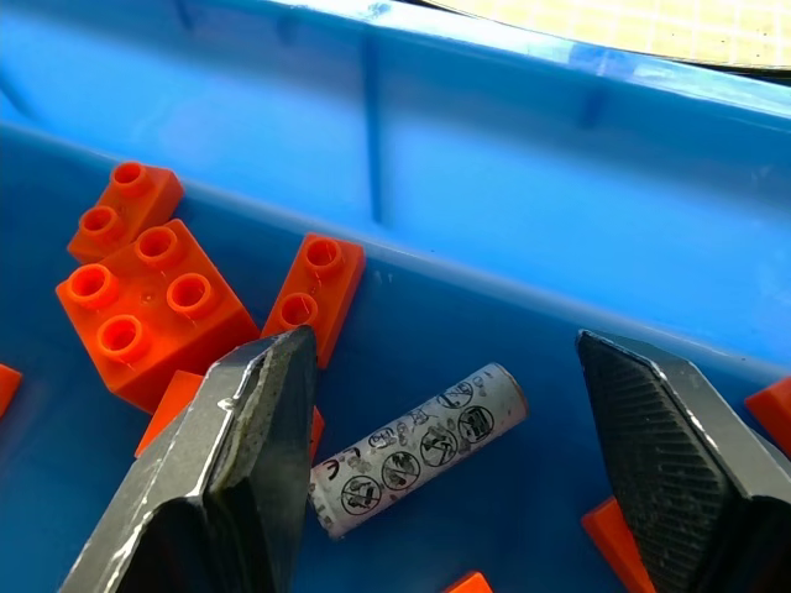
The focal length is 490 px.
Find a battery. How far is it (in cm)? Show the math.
Position in the image: (372, 475)
Edges: (315, 509), (516, 383)
Size in the image = √((516 - 315)² + (509 - 383)²) = 237 px
Real size ≈ 4.7 cm
Depth = focal length · real size / size in the image = 490 · 4.7 / 237 = 9.7 cm
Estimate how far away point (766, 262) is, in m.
0.093
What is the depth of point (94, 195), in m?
0.142
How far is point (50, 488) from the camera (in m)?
0.105
